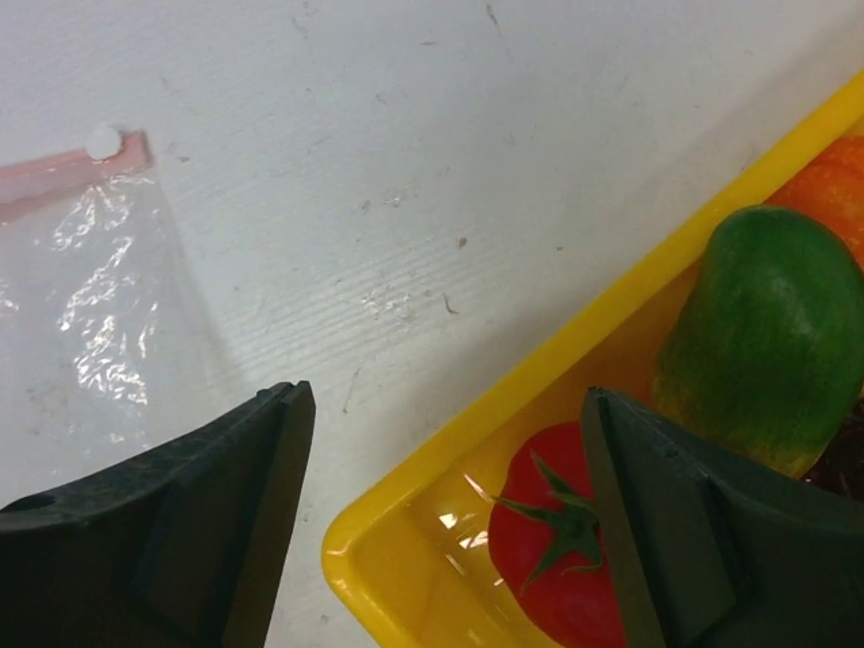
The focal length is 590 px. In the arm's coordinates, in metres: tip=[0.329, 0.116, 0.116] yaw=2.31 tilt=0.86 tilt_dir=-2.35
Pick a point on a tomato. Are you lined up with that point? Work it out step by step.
Tomato: pixel (547, 550)
Spot straight below the gripper: (463, 361)
Gap right in the image ~ 0.031 m
Gap up in the image ~ -0.059 m
Image right, in the arm's axes = (cos(yaw), sin(yaw)) = (cos(2.31), sin(2.31)) = (-0.674, 0.739)
Image up, in the arm's axes = (-sin(yaw), cos(yaw)) = (-0.739, -0.674)
Move = gap right * image right + gap up * image up = 0.031 * (-0.674, 0.739) + (-0.059) * (-0.739, -0.674) = (0.023, 0.063) m
Goal = tip + move = (0.329, 0.116) + (0.023, 0.063) = (0.352, 0.179) m
Distance to move = sqrt(0.023**2 + 0.063**2) = 0.067 m
Lined up (within 0.02 m)? 0.067 >= 0.02, so no
